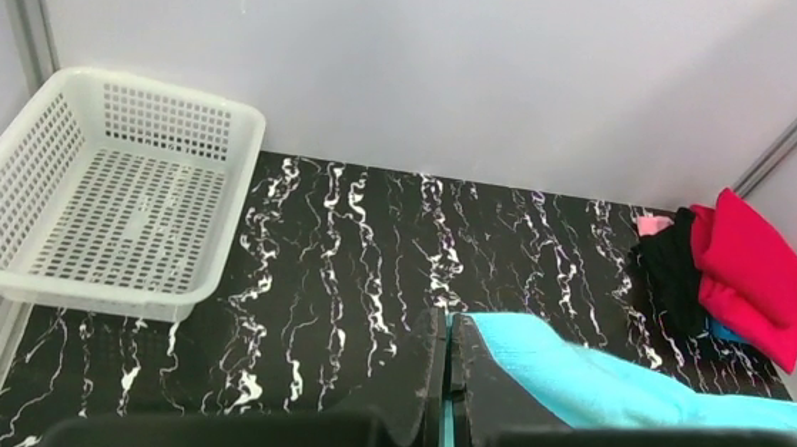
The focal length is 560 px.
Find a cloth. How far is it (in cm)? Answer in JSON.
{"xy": [666, 259], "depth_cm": 100.8}
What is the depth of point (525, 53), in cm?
81.9
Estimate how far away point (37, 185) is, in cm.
66.7
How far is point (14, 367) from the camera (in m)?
0.57
